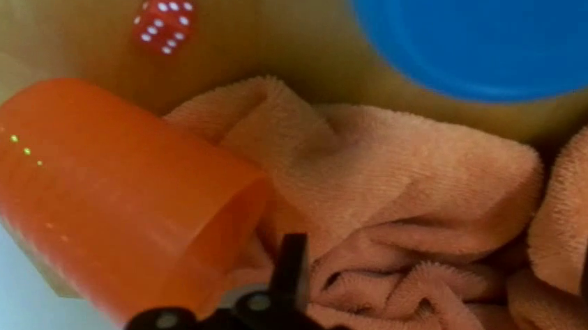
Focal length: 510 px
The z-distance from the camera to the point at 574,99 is 203 mm.
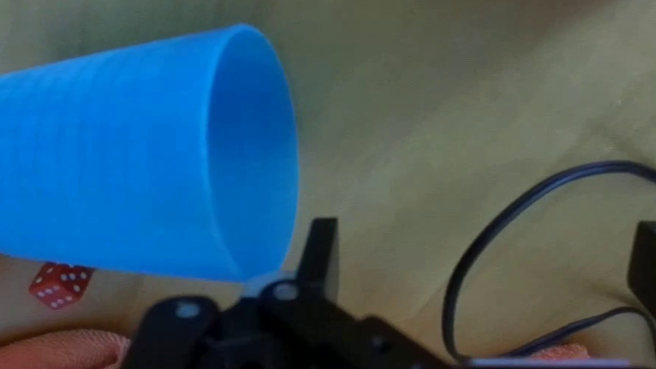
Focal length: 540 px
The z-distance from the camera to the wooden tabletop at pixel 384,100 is 198 mm.
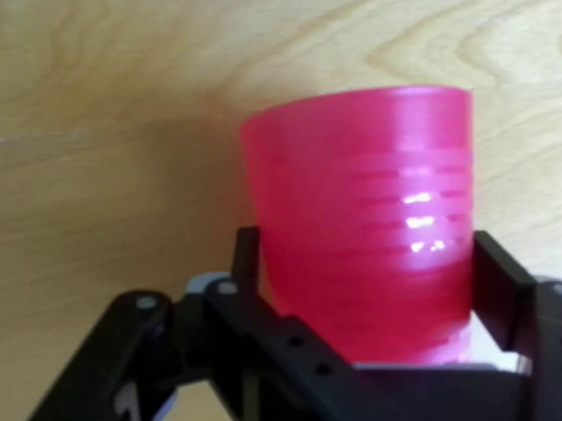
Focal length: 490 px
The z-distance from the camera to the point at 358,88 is 212 mm.
